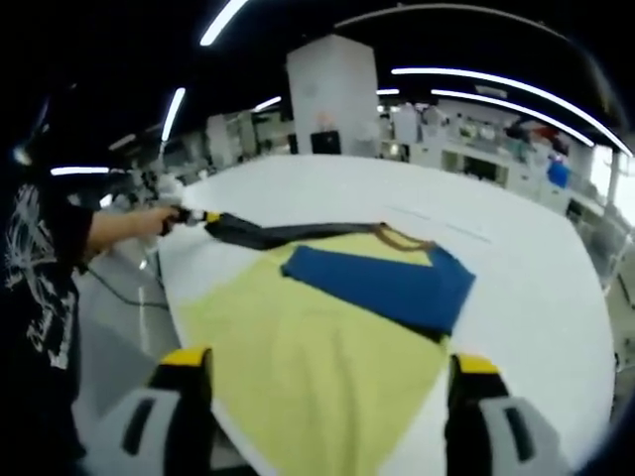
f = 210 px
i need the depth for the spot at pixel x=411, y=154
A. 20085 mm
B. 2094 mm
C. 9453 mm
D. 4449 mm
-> B
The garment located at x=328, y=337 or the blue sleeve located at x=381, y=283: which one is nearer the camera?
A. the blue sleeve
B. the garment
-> B
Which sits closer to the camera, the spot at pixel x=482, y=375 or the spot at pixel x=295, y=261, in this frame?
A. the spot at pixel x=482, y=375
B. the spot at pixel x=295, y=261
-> A
